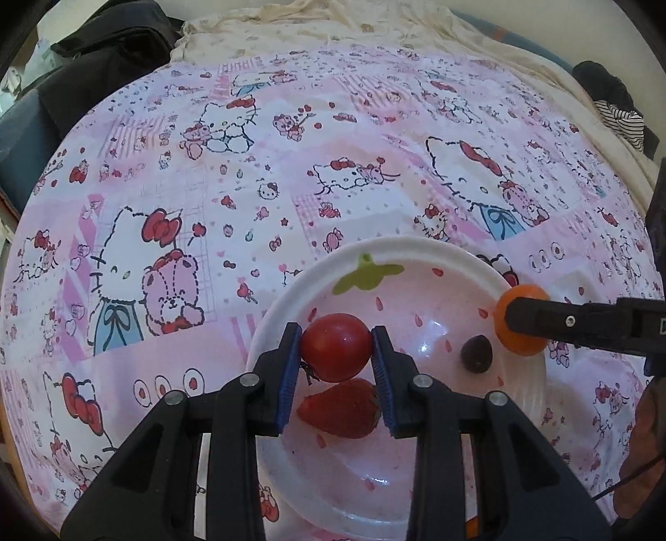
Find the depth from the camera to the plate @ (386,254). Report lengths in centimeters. ~17.0 cm
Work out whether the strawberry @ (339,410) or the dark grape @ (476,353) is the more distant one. the dark grape
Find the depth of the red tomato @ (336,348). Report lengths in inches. ~4.1 in
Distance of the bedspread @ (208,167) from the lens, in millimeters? ~208 mm
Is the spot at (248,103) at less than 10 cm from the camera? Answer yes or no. no
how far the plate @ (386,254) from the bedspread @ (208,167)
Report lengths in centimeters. ~18.1 cm
